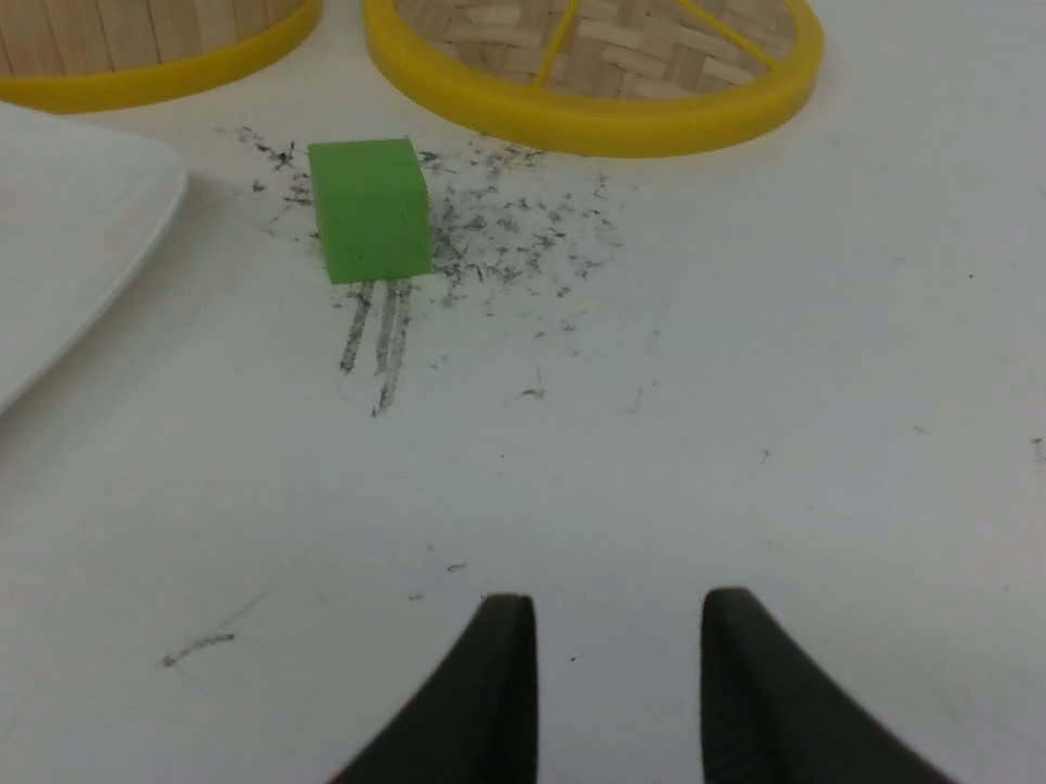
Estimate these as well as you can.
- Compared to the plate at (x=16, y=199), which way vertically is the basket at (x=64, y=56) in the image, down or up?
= up
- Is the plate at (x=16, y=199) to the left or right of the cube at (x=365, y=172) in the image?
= left
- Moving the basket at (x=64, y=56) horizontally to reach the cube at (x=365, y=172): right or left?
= right
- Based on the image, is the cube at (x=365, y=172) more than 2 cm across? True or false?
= True.
